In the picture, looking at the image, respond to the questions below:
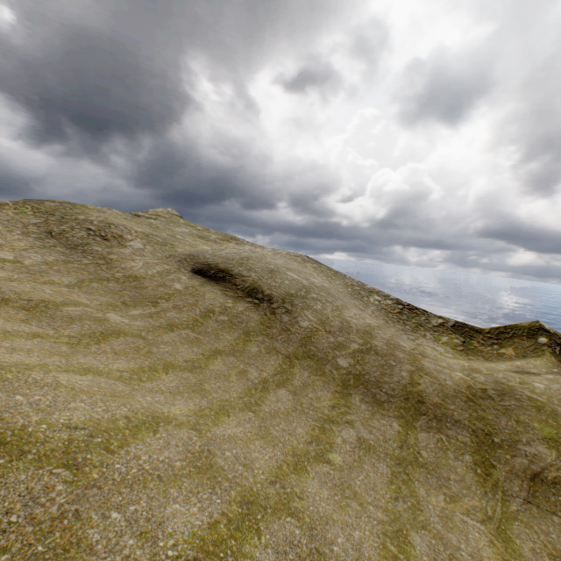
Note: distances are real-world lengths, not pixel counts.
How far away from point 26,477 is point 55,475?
37 centimetres

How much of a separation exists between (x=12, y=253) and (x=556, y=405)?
1261 inches

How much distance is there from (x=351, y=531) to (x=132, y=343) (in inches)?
404

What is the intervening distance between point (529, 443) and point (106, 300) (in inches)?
855

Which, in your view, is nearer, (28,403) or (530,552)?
(28,403)

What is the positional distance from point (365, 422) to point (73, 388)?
11.1 metres

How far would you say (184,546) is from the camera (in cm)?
460

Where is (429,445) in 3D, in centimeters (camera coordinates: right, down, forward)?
(640, 707, 1201)

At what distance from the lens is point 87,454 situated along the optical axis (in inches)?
200

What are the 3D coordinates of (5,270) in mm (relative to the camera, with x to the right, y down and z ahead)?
(-14098, -517, 14391)

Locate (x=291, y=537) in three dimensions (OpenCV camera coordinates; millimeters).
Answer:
(231, 5428, 5918)

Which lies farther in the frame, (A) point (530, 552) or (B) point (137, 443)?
(A) point (530, 552)

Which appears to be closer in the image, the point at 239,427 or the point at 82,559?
the point at 82,559

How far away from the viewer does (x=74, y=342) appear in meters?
10.5

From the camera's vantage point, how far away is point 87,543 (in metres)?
3.97

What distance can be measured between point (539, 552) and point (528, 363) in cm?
2507

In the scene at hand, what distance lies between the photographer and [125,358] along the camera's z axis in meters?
10.8

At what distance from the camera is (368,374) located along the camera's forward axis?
50.3ft

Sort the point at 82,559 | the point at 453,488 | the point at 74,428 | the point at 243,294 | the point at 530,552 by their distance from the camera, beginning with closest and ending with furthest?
the point at 82,559
the point at 74,428
the point at 530,552
the point at 453,488
the point at 243,294

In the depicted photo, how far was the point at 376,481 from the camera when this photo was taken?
941 cm

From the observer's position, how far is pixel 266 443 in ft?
29.3

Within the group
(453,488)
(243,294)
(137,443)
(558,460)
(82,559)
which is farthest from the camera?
(243,294)

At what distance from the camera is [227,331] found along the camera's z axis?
1655 cm
